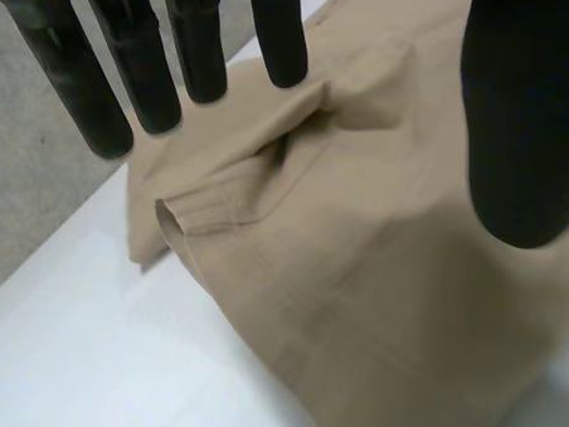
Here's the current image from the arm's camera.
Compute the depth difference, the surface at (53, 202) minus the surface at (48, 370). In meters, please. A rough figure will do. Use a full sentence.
The surface at (53, 202) is more remote from the camera than the surface at (48, 370) by 0.25 meters.
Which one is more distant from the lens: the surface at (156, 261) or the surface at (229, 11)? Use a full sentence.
Looking at the surface at (156, 261) and the surface at (229, 11), the one further back is the surface at (229, 11).
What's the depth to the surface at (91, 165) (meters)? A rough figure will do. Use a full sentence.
In this image, the depth of the surface at (91, 165) is roughly 0.71 meters.
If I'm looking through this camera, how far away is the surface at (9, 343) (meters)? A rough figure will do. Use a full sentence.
Relative to the camera, the surface at (9, 343) sits at a depth of 0.53 meters.
